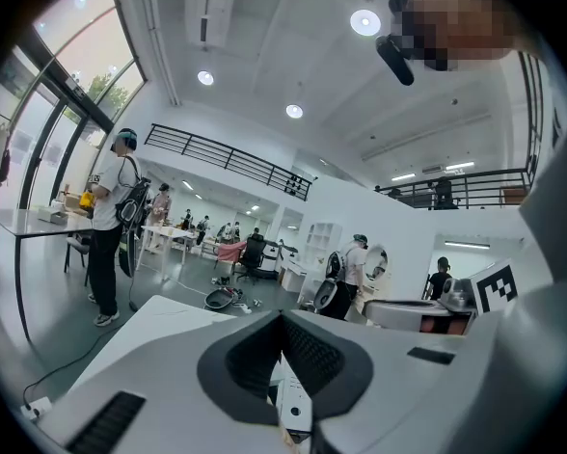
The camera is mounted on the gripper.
(1) What's the camera's distance to the spot at pixel 326,168?
Solution: 583 cm
(2) Next, the distance between the spot at pixel 371,110 and the spot at pixel 325,168.
Solution: 281 cm
(3) From the camera's point of view, is the spot at pixel 325,168 or the spot at pixel 378,141 farther away?
Solution: the spot at pixel 325,168
(4) What's the camera depth reading for the spot at pixel 319,106?
Solution: 390 cm
(5) need distance the spot at pixel 319,106 to the spot at pixel 326,168
Solution: 247 cm
